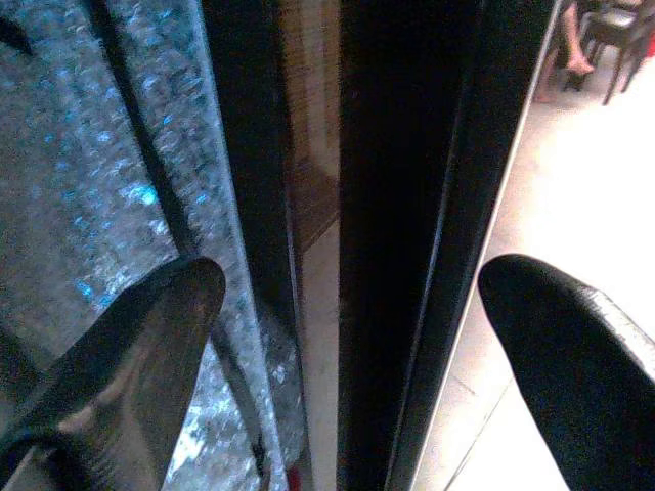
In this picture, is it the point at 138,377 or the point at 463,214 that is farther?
the point at 463,214

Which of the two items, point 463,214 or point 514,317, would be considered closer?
point 514,317

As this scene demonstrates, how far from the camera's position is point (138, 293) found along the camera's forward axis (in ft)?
0.241

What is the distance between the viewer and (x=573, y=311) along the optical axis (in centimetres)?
7.1

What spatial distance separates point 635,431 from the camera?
0.200ft

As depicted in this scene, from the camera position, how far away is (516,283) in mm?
90

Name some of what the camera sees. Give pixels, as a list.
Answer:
- black fridge door (409, 205)

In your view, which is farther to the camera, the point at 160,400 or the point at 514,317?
the point at 514,317

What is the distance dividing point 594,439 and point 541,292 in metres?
0.026

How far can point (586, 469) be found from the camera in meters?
0.068

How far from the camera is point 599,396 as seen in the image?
0.064m

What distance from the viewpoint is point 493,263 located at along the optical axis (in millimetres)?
100

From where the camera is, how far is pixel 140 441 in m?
0.061

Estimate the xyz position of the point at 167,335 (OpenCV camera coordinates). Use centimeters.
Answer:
(-2.7, 1.6, 7.0)

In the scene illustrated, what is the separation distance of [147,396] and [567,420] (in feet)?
0.228

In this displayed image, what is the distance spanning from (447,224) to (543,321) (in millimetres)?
40

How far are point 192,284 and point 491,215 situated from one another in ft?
0.259

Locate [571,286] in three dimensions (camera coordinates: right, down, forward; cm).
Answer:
(4.4, 0.8, 7.4)
